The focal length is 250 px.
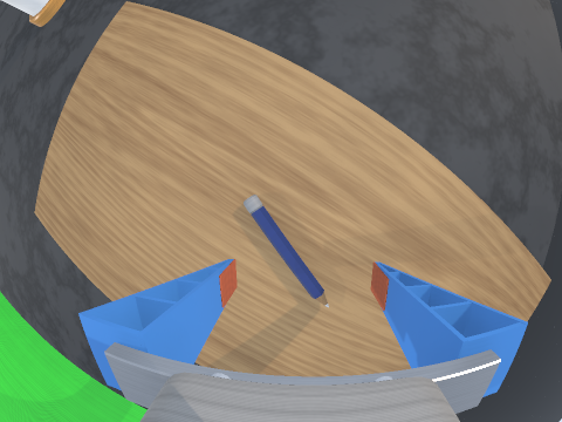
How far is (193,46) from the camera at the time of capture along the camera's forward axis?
149mm

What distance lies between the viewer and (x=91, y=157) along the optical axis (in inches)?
6.61

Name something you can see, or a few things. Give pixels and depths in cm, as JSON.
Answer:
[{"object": "pencil", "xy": [285, 249], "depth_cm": 15.1}]

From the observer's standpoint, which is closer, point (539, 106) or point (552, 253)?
point (539, 106)

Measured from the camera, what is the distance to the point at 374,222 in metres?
0.153

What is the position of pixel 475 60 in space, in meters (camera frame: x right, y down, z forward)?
(0.155, -0.126, 0.129)

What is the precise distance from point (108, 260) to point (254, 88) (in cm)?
18.4

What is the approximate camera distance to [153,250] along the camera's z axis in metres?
0.171

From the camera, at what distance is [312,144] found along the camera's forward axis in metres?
0.150

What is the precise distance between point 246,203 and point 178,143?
0.219 ft

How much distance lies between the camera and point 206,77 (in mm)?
151

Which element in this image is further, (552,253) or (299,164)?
(552,253)

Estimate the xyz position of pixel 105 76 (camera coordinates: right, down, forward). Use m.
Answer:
(-0.159, -0.116, 0.158)

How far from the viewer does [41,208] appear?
18.3 centimetres

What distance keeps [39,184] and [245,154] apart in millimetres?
253

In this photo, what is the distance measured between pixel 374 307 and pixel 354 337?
0.095 feet

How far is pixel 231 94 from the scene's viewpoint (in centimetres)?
15.1

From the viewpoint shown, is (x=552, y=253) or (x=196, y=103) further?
(x=552, y=253)
